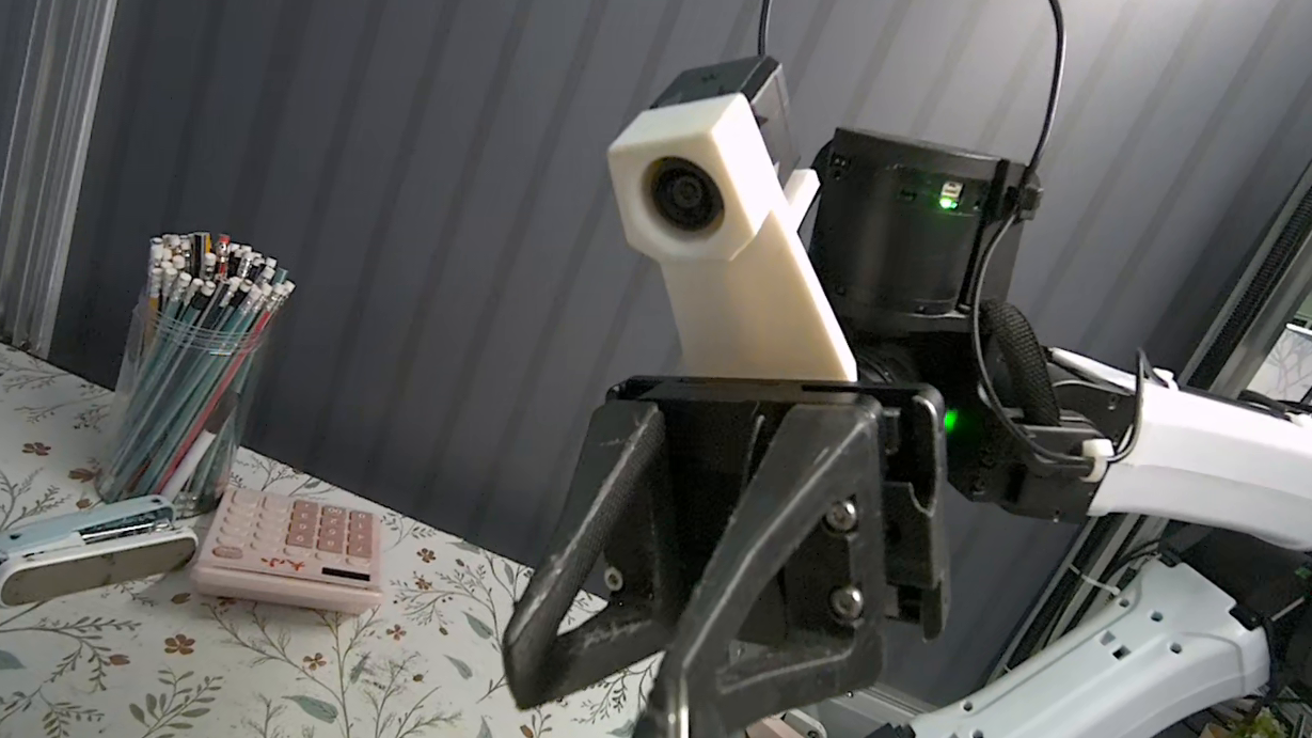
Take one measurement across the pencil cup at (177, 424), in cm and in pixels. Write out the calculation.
Real span ≈ 12.1 cm
Opposite edges: (164, 486), (198, 326)
Span in the image = sqrt((198 - 164)^2 + (486 - 326)^2) = 164 px
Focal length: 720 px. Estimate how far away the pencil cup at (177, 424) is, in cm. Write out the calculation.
Depth = focal length * real span / span in the image = 720 * 12.1 / 164 = 53.1 cm
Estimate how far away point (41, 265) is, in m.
0.650
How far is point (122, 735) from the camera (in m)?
0.390
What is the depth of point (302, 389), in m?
0.688
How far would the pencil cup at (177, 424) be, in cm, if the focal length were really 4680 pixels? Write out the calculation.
Depth = focal length * real span / span in the image = 4680 * 12.1 / 164 = 345.3 cm
